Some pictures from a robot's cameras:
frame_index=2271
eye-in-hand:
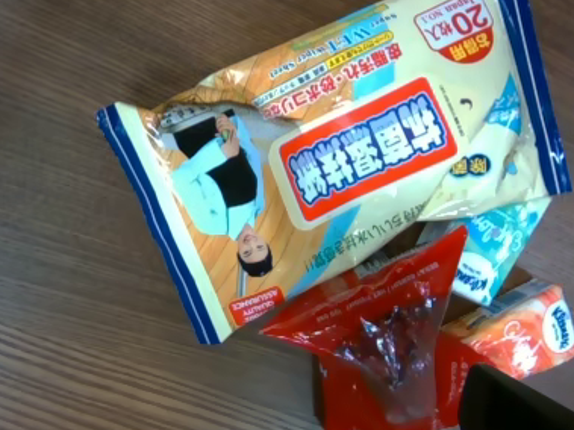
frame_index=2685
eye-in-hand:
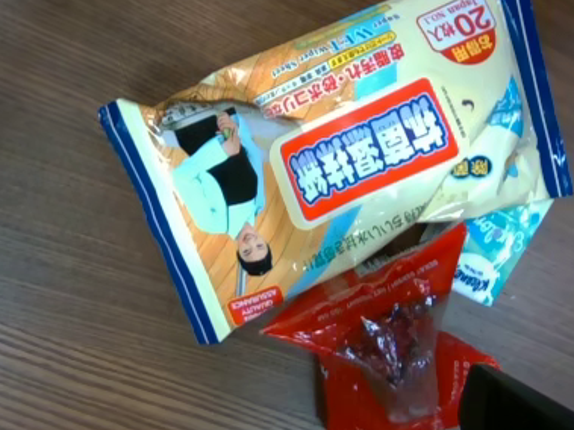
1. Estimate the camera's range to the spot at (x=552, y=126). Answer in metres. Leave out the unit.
0.282
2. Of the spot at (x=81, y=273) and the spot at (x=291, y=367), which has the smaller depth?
spot at (x=81, y=273)
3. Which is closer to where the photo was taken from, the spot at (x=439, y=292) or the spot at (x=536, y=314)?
spot at (x=439, y=292)
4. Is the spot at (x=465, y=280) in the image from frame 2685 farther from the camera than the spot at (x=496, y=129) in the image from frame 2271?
yes
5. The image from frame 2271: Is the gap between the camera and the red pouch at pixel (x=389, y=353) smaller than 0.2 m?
no
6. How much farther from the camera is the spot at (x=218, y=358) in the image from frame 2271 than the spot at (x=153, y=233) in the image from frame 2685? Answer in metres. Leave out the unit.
0.053
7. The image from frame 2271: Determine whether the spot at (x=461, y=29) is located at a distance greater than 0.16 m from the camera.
yes
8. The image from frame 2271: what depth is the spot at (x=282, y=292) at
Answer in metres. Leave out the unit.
0.254
